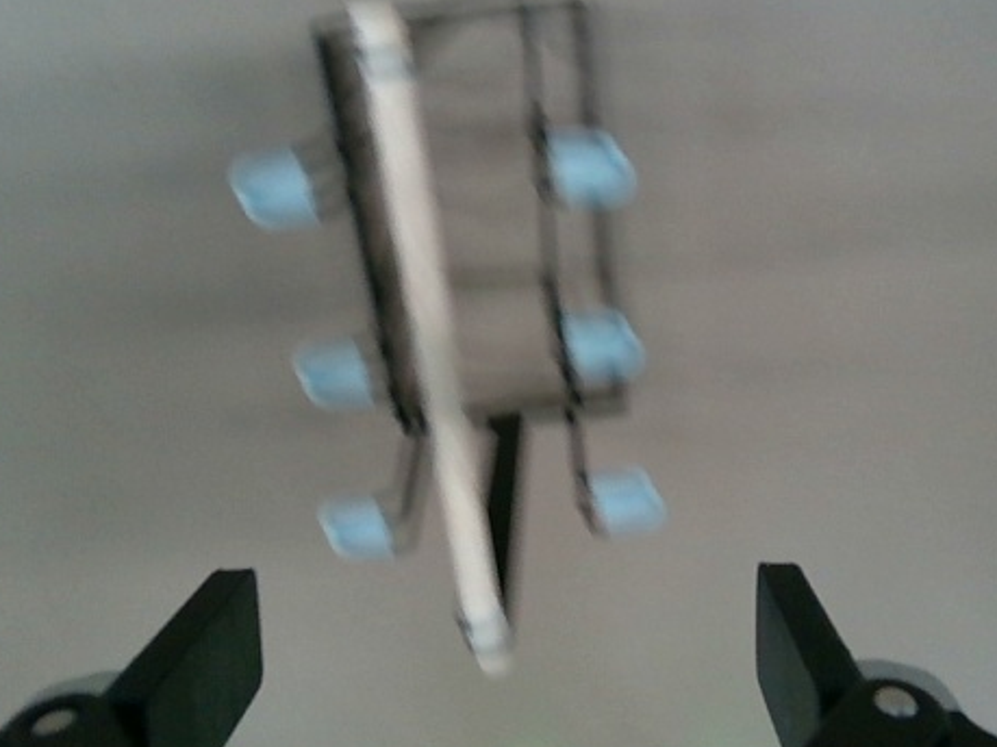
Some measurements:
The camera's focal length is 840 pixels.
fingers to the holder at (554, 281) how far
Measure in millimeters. 296mm
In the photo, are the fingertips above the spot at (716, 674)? yes
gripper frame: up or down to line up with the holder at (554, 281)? up
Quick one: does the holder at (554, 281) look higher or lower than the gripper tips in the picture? higher
